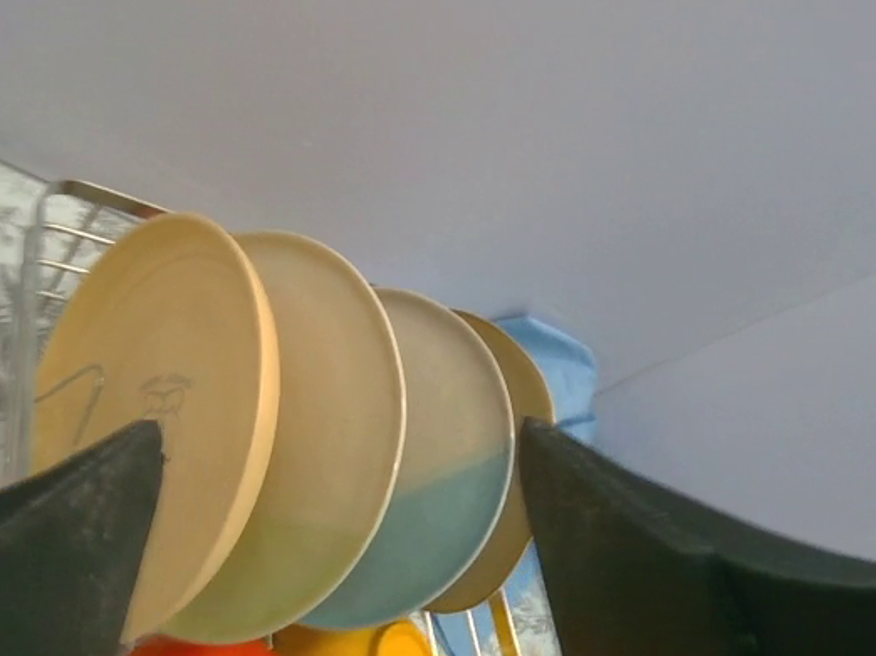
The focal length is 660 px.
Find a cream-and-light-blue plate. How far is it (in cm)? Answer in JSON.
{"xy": [455, 472], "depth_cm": 34.8}
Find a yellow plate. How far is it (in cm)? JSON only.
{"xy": [531, 396], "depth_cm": 38.2}
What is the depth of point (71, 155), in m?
0.48
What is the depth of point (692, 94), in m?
0.48
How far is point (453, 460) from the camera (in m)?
0.35
